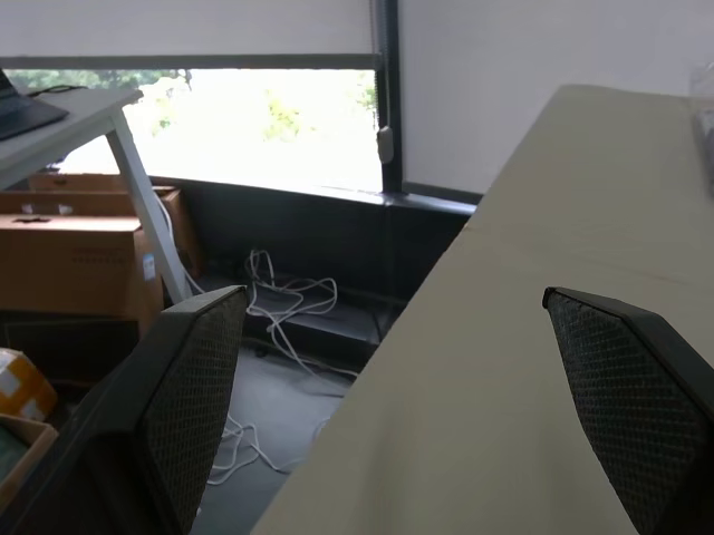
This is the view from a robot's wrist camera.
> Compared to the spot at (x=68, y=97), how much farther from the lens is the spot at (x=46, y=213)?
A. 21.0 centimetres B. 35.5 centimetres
B
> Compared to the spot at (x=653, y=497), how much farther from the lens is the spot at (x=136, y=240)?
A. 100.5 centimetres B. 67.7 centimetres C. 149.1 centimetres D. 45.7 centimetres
A
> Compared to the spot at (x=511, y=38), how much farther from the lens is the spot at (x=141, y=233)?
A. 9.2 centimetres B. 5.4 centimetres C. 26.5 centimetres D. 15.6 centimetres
C
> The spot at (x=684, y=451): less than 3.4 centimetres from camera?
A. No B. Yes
A
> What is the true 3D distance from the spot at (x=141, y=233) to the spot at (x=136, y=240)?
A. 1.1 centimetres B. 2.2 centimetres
B
